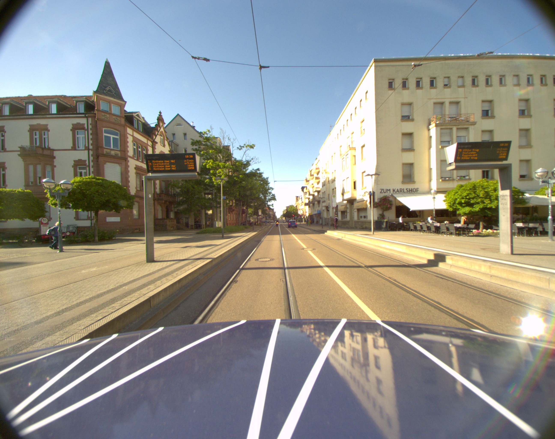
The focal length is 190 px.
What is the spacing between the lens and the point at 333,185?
3812 centimetres

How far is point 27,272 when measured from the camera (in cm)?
684

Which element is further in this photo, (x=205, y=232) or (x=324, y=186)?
(x=324, y=186)

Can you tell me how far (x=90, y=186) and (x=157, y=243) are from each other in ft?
21.1

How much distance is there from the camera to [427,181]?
21159 mm

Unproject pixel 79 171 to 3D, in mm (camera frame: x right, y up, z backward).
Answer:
(-22488, 5659, -22018)

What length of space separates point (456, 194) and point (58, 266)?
24069mm

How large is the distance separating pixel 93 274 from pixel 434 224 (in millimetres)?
22715

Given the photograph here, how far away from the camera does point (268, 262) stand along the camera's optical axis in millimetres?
7619

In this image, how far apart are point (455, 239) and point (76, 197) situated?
25.3 meters

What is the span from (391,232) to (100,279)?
19605 mm

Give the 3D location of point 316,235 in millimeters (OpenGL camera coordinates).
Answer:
(3735, -1362, -19148)

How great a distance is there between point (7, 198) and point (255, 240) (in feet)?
63.6

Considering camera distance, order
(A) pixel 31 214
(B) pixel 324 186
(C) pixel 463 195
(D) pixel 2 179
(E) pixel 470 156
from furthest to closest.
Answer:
(B) pixel 324 186 > (D) pixel 2 179 > (A) pixel 31 214 > (C) pixel 463 195 > (E) pixel 470 156

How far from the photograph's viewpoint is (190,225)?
3366cm

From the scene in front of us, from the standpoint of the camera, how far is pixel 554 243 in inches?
398

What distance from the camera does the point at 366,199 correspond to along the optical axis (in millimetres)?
24035

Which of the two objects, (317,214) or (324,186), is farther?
(317,214)

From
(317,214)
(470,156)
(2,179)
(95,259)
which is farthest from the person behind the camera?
(317,214)

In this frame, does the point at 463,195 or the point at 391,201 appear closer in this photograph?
the point at 463,195

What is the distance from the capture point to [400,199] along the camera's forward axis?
20046 mm

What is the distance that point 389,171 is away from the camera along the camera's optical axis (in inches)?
831

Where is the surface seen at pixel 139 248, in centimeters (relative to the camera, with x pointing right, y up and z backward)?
(-876, -166, -1231)
